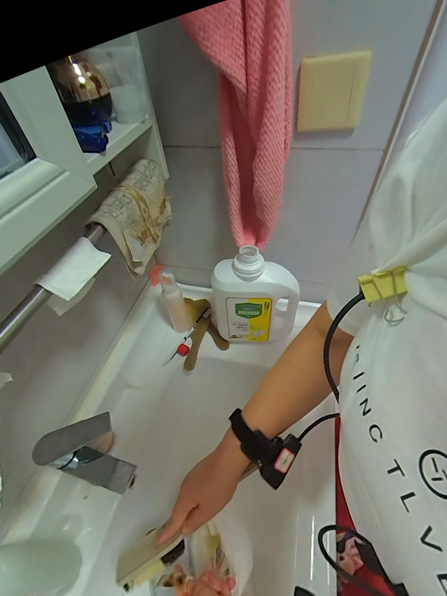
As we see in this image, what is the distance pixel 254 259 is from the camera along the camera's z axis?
48.4 centimetres

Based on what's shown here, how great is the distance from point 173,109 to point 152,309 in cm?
43.0

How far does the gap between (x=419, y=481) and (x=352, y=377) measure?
0.262 ft

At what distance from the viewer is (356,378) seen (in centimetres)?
22.5

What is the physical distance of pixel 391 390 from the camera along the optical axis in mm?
191

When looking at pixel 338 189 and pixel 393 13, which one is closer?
pixel 393 13

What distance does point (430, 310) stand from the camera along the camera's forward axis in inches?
6.93

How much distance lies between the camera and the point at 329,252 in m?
0.585

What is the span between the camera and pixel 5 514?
401 mm

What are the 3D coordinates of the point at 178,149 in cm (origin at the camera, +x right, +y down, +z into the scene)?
(-8.2, -26.9, 49.0)

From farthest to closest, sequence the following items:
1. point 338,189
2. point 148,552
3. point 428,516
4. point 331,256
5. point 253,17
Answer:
point 331,256 → point 338,189 → point 148,552 → point 253,17 → point 428,516

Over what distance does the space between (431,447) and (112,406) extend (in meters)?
0.558

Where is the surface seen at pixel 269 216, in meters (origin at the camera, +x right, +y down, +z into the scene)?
(0.079, -0.140, 0.462)

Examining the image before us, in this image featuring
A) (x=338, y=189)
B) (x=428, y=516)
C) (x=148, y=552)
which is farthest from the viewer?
(x=338, y=189)

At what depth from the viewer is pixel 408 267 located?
200 millimetres

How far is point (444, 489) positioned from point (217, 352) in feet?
1.710

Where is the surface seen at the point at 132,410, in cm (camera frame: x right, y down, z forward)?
(-20.1, 24.8, 59.6)

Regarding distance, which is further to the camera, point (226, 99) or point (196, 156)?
point (196, 156)

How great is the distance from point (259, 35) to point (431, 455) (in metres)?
0.425

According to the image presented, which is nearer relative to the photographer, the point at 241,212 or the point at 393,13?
the point at 393,13

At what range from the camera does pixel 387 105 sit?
1.220 feet

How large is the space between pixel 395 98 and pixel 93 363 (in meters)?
0.665

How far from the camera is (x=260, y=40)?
12.10 inches
